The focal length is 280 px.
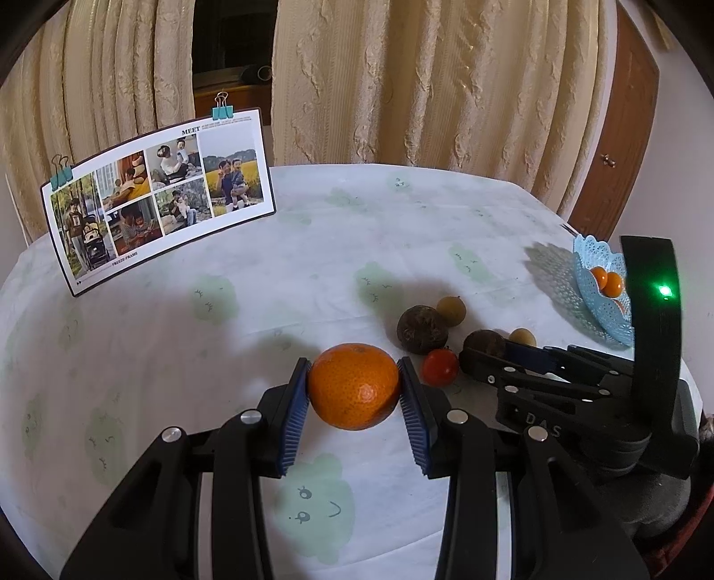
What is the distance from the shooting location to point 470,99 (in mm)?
525

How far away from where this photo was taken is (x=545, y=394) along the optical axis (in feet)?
0.338

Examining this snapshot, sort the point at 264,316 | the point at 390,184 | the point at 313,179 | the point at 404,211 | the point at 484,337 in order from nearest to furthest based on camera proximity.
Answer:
the point at 484,337
the point at 264,316
the point at 404,211
the point at 313,179
the point at 390,184

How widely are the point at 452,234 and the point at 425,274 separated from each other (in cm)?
10.7

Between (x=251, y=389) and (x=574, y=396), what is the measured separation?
19.6cm

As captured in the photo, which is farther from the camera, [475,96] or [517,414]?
[475,96]

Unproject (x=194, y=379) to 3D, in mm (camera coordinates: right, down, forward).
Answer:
(-114, 61, 167)

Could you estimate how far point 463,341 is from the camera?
0.217 meters

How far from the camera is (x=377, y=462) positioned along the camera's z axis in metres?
0.143

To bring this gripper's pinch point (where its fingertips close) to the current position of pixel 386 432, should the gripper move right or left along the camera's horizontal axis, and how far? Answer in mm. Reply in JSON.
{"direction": "right", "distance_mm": 21}

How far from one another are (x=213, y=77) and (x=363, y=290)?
29.29 inches

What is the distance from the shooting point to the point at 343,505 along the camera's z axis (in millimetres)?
122

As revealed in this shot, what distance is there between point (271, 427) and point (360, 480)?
0.320 feet

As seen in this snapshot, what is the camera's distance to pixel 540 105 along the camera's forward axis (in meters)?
0.584

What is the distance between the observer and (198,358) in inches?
7.08

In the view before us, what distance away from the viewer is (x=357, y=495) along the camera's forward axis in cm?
12.7

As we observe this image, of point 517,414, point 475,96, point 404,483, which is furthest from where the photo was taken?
point 475,96

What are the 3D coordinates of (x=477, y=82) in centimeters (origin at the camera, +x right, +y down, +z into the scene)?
(31.1, -53.2, 48.4)

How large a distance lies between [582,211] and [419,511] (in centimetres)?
191.6

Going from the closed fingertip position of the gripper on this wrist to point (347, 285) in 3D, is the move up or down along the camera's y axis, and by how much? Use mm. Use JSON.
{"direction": "up", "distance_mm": 43}

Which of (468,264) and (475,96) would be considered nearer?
(468,264)

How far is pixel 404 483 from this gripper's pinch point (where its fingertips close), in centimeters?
8.4

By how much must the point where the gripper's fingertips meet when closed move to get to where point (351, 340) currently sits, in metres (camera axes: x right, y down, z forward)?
(-0.001, 0.001, 0.079)

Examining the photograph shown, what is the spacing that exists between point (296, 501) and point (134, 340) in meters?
0.185

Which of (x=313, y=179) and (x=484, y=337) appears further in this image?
(x=313, y=179)

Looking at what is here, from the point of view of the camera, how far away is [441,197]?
16.75 inches

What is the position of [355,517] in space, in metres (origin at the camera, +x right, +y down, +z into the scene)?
(0.001, 0.125, 0.117)
